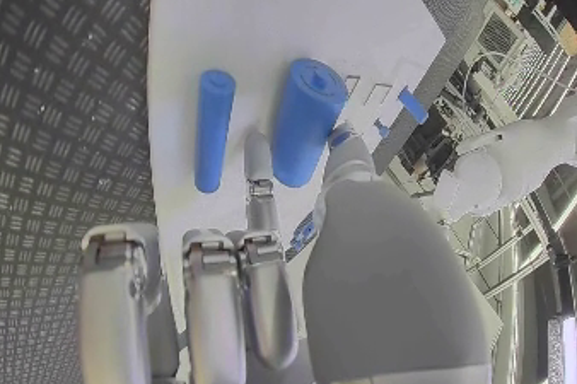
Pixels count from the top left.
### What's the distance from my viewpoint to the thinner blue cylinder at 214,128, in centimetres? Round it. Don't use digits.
nine centimetres

